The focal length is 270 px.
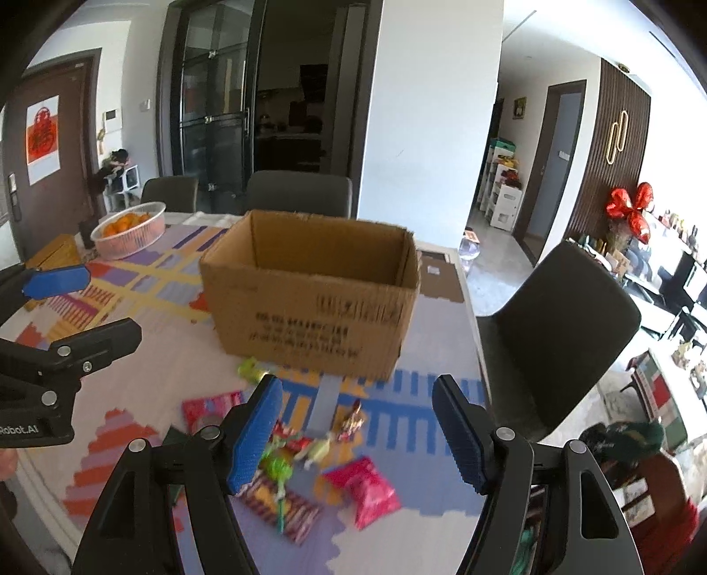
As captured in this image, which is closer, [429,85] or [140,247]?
[140,247]

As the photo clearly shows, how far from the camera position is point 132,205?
148.7 centimetres

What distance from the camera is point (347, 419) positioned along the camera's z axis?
27.7 centimetres

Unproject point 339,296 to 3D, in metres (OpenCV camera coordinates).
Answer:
(-0.017, -0.007, 0.253)

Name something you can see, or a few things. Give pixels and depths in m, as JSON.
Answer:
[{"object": "open-topped cardboard box", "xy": [309, 300], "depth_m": 0.261}]

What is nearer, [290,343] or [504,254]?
[290,343]

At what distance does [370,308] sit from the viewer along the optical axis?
0.258m

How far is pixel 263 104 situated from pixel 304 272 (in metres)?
3.867

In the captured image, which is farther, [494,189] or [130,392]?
[494,189]

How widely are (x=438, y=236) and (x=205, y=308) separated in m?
1.299

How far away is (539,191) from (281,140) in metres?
3.373

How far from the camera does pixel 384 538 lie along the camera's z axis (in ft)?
0.613

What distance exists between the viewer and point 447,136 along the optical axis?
109.6 cm

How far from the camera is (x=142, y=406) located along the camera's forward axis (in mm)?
252

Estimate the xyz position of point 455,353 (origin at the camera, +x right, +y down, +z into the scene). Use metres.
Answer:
(0.148, 0.074, 0.391)

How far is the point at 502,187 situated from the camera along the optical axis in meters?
2.842

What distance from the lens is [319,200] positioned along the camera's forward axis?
791mm

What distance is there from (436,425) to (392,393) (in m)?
0.069
